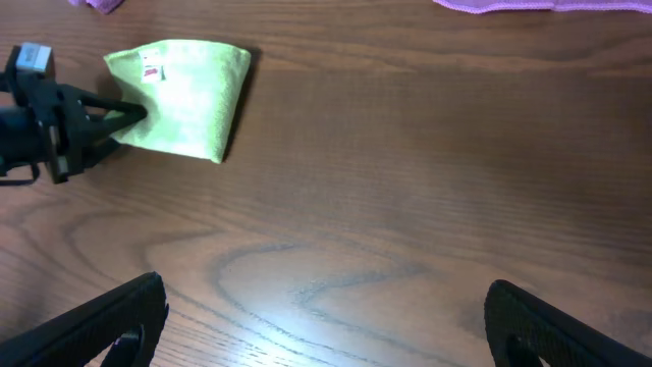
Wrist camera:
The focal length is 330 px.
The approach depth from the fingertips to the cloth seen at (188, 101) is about 27.0 cm.
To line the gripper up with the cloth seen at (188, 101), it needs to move 14.0 cm to the left.
